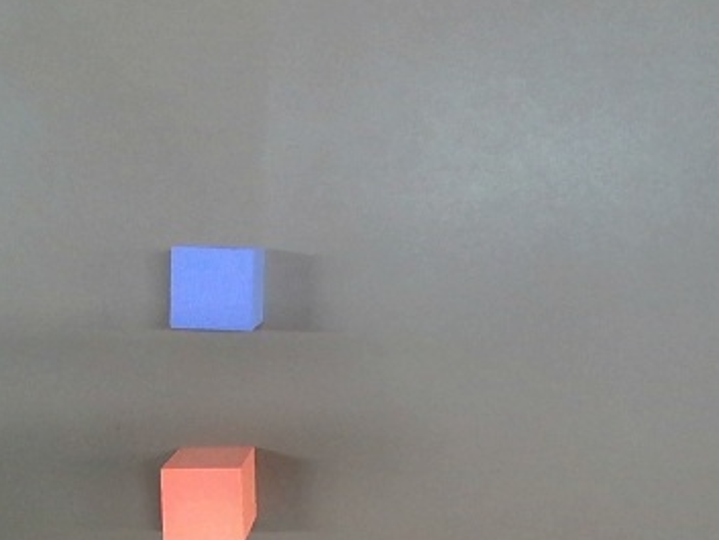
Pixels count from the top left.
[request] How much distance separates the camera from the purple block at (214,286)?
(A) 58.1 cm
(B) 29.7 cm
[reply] A
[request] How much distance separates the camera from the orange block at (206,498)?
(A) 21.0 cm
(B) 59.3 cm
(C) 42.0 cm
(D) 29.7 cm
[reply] B
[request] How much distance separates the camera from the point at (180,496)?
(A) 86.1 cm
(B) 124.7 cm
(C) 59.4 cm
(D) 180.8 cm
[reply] C
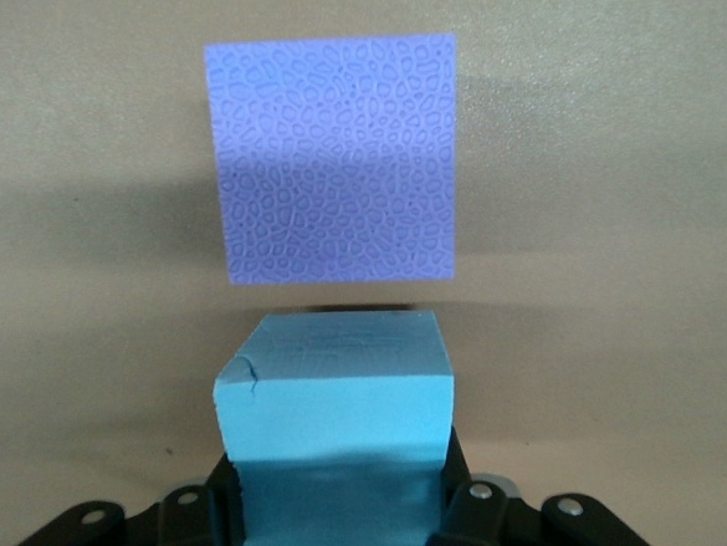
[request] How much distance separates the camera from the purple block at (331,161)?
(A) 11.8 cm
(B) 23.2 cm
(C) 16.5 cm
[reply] A
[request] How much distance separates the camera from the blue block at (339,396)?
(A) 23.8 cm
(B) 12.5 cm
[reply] B
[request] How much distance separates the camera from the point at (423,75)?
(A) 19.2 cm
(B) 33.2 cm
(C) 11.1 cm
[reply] C
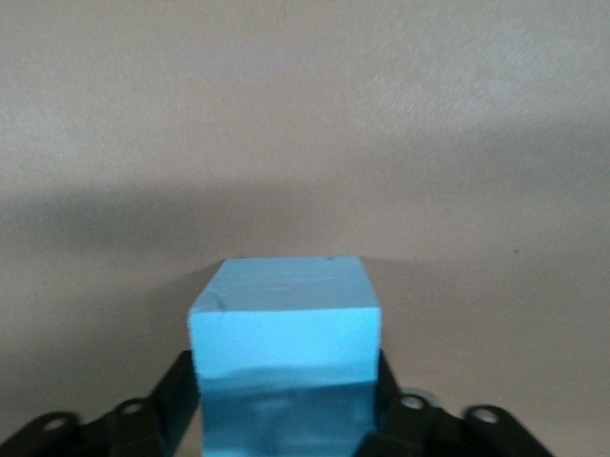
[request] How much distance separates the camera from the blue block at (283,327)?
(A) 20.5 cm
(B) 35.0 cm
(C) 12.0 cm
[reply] C
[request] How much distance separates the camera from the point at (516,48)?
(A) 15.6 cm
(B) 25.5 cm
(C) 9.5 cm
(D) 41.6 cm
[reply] A
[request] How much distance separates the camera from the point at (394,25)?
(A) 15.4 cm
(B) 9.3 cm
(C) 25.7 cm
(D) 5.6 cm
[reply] A
